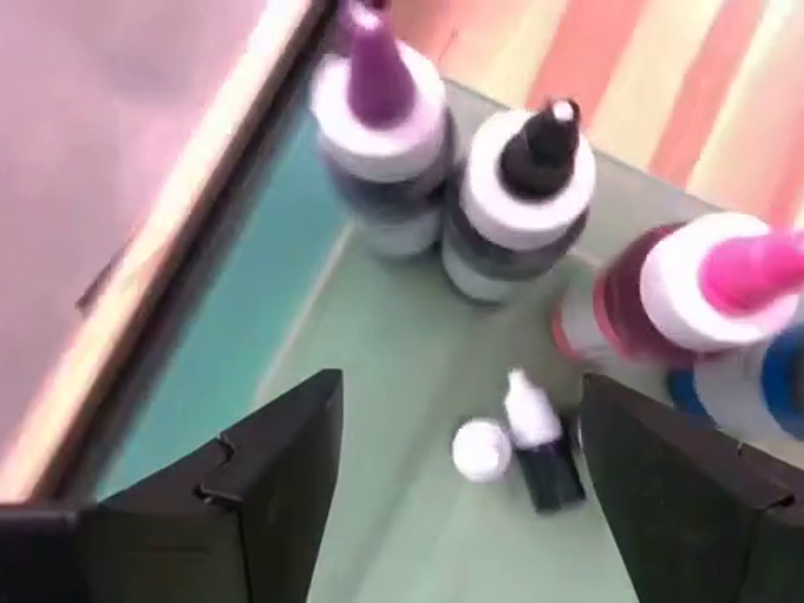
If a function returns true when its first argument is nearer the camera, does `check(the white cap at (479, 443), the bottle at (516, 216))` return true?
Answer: no
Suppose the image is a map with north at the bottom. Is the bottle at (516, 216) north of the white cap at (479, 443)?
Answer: no
